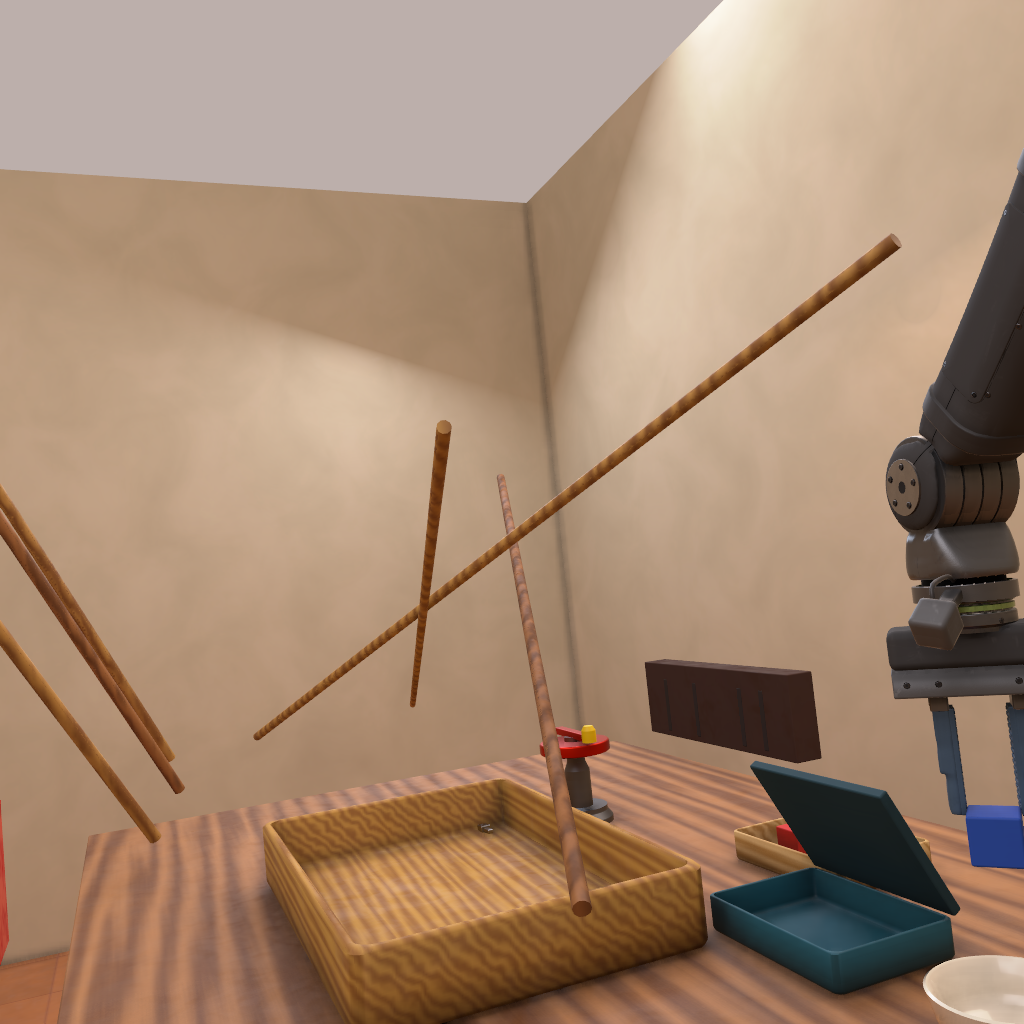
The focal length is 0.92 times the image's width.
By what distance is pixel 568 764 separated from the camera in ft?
4.402

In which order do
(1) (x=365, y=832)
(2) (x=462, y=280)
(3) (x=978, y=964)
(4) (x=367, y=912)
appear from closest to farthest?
(3) (x=978, y=964) < (4) (x=367, y=912) < (1) (x=365, y=832) < (2) (x=462, y=280)

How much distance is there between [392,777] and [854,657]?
191.4 cm

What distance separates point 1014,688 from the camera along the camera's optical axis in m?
0.646

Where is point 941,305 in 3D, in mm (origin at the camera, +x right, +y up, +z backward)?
(956, 460, -2106)

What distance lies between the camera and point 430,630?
12.307 feet

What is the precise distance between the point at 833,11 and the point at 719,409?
3.583ft

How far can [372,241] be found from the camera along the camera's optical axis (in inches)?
150.49

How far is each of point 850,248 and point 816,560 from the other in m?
0.808

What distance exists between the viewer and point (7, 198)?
131.09 inches

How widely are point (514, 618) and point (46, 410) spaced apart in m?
1.911

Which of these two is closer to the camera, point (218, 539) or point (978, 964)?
point (978, 964)

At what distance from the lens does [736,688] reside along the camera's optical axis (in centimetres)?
163.3

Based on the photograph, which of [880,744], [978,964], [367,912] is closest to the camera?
[978,964]

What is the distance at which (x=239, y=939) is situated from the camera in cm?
102.0

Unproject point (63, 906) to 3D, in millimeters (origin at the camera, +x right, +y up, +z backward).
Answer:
(-1506, -1324, -3177)

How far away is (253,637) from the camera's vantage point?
3.495 meters

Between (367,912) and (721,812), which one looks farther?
(721,812)

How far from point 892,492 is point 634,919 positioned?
1.456 feet

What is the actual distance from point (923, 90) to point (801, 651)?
1.427m

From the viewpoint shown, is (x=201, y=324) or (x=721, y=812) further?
(x=201, y=324)

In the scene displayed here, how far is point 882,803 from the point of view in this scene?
0.790 meters

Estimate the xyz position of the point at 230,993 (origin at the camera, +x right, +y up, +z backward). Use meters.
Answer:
(-0.262, -0.448, -0.881)
